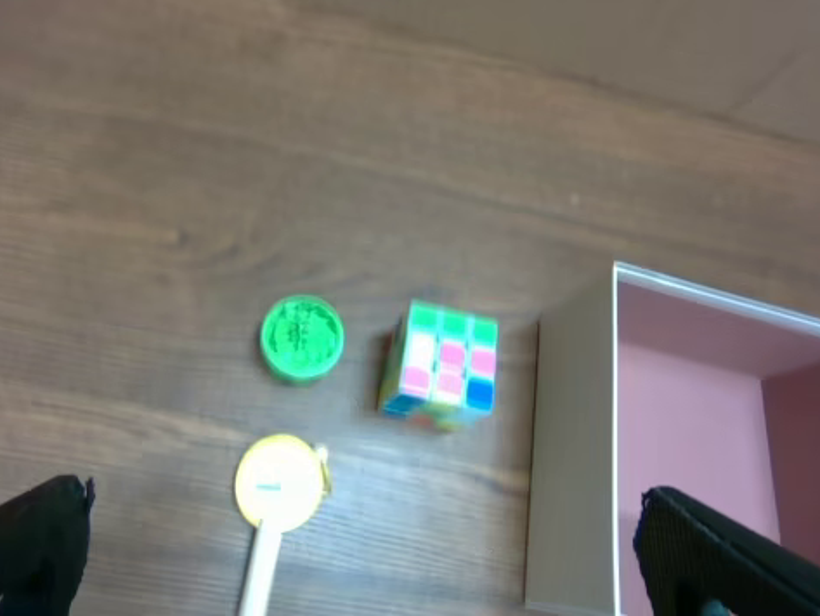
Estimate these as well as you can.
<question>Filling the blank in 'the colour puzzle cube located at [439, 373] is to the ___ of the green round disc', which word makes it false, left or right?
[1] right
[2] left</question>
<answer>2</answer>
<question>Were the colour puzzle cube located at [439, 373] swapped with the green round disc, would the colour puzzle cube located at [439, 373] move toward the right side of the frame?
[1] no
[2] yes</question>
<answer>1</answer>
